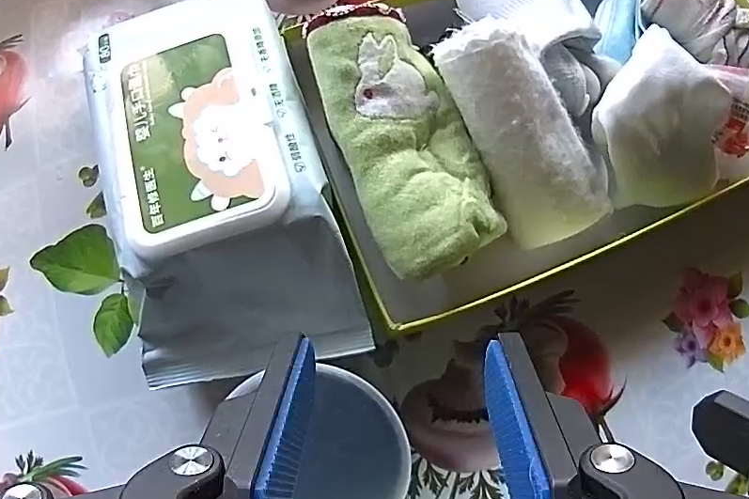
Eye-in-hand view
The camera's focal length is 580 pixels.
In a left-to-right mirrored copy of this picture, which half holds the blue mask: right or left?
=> left
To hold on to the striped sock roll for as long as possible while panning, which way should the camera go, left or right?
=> right
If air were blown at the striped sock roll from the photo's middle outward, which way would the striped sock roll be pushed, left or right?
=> right
